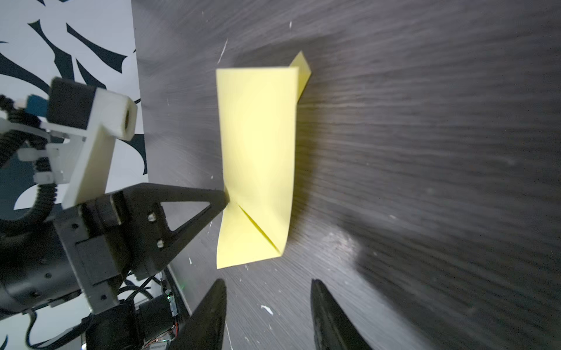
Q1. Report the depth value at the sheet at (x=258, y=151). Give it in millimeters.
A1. about 138 mm

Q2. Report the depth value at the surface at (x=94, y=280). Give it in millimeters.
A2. about 129 mm

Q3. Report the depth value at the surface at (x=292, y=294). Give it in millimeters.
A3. about 140 mm

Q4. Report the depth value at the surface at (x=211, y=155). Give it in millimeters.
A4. about 212 mm

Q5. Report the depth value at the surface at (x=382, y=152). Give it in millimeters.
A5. about 84 mm

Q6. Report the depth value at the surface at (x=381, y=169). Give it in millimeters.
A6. about 85 mm

